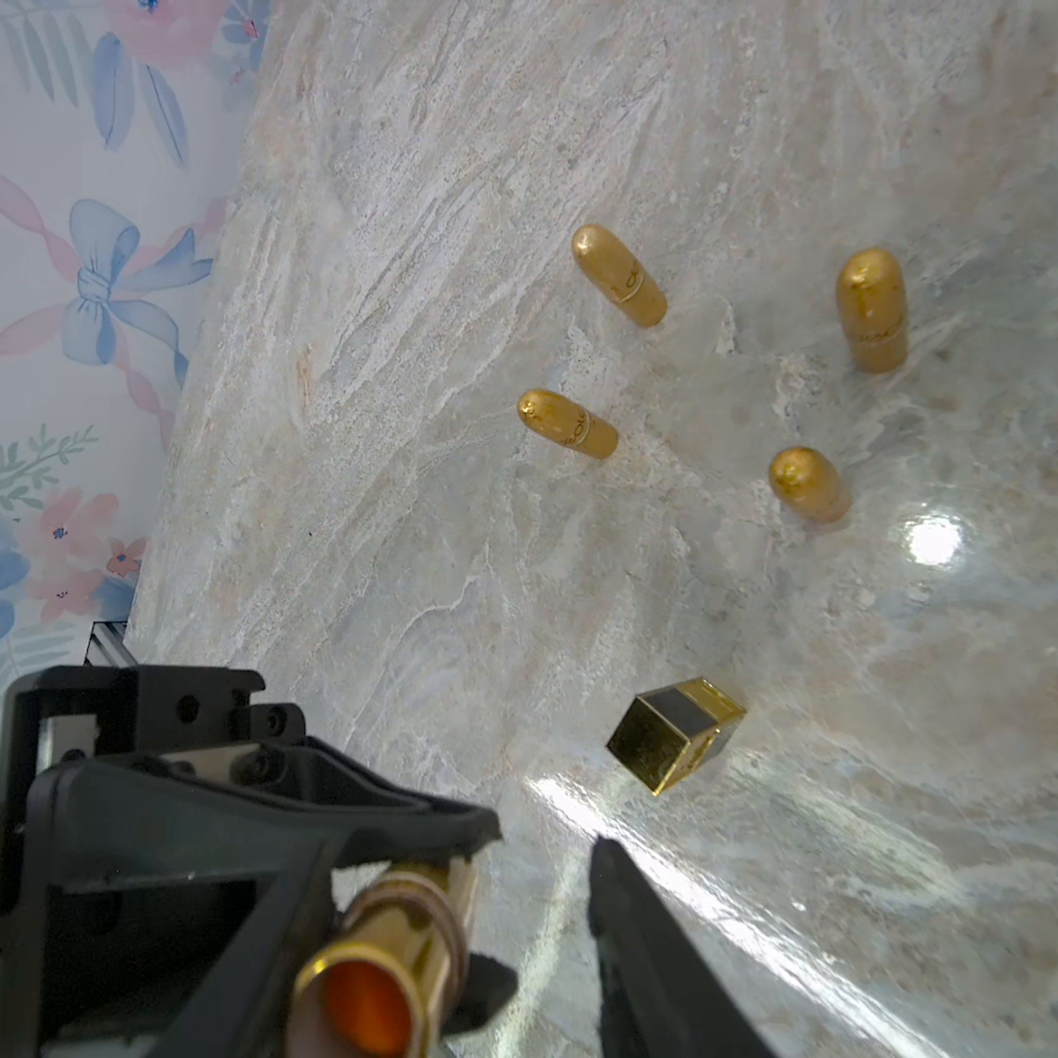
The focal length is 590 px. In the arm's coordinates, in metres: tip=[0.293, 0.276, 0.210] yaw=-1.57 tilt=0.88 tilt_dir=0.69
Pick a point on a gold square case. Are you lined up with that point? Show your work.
Gold square case: pixel (675, 733)
Spot straight below the gripper: (472, 867)
Error right in the picture ≈ -0.009 m (measured in the arm's xy plane; from this camera angle, the point appears right of the landing spot)
Error up in the picture ≈ 0.006 m
Picture right, in the arm's axes = (cos(yaw), sin(yaw)) = (cos(-1.57), sin(-1.57)) = (0.001, -1.000)
Picture up, in the arm's axes = (-sin(yaw), cos(yaw)) = (1.000, 0.001)
Move = error right * picture right + error up * picture up = -0.009 * (0.001, -1.000) + 0.006 * (1.000, 0.001) = (0.006, 0.009) m
Target = tip + move = (0.293, 0.276) + (0.006, 0.009) = (0.299, 0.285) m
Distance to move = sqrt(0.006^2 + 0.009^2) = 0.011 m
Lined up (within 0.02 m)? 0.011 < 0.02, so yes
